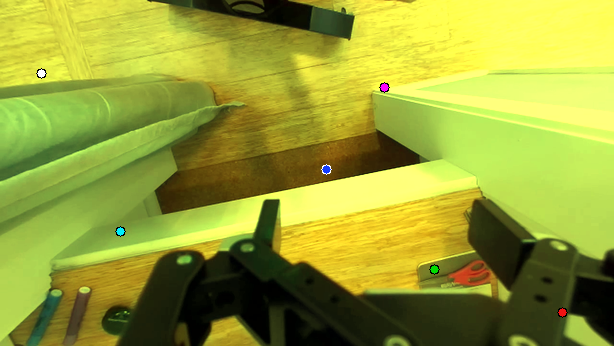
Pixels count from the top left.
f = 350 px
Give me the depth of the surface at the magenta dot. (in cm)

About 127.5 cm

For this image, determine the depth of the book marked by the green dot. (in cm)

About 64.3 cm

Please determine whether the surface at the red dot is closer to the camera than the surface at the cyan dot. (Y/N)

Y

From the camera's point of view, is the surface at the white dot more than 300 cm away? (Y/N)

N

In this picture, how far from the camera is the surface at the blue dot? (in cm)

About 134.7 cm

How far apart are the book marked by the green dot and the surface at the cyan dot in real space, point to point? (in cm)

About 60.5 cm

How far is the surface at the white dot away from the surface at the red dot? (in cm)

About 154.6 cm

